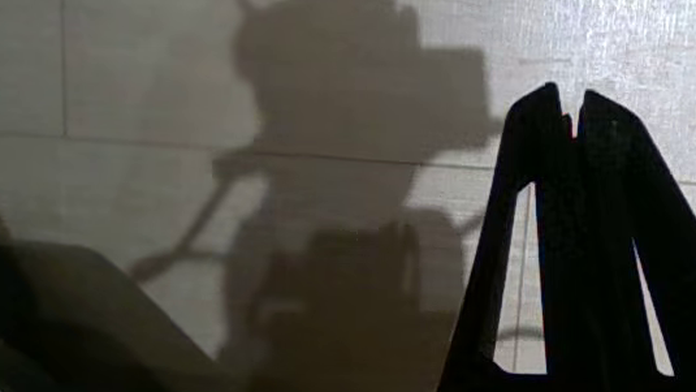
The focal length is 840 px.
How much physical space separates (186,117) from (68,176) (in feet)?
0.276

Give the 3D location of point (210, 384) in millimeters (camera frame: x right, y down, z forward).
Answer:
(-85, 120, 572)

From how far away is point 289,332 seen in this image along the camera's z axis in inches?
21.81

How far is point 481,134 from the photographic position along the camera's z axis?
0.500m

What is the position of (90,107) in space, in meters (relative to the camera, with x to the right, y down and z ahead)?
(-0.152, -0.055, 0.541)

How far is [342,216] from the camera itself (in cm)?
52.9

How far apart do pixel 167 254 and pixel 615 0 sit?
1.039 feet

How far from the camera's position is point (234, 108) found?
524 millimetres

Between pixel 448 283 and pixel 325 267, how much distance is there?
0.077 meters

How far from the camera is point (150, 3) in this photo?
518mm

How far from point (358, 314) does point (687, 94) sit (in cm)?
24.5

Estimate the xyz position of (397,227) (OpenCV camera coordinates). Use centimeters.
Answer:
(3.2, 1.8, 52.4)

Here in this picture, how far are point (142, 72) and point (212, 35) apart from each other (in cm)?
4.9

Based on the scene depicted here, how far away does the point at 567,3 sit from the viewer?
18.53 inches

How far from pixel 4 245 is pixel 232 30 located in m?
0.200

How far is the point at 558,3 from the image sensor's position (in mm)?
472

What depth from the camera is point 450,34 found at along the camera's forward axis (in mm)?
489

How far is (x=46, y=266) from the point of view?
0.571m
